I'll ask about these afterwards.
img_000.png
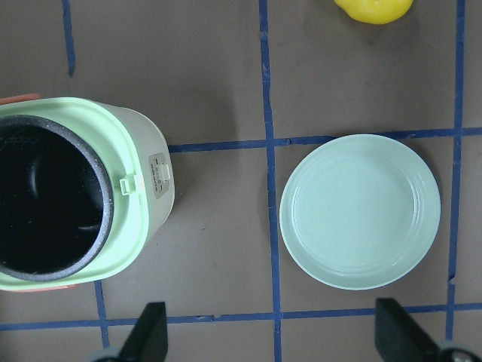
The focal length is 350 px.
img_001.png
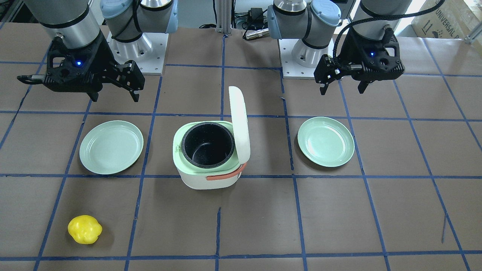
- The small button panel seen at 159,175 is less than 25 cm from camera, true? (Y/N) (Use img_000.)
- N
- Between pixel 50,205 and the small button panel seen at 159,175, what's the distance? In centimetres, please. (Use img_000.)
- Straight line: 14.7 cm.
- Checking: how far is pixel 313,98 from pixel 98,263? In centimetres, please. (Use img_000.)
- Roughly 31.0 cm in a straight line.
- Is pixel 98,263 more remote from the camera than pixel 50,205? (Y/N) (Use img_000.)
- N
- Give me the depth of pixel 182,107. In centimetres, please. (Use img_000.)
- It's 44.7 cm away.
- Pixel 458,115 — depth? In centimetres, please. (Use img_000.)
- Approximately 44.1 cm.
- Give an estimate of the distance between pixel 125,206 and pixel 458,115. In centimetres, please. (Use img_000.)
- roughly 41.4 cm
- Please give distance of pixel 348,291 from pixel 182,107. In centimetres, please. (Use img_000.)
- roughly 33.6 cm
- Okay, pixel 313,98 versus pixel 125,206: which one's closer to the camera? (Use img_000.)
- pixel 125,206
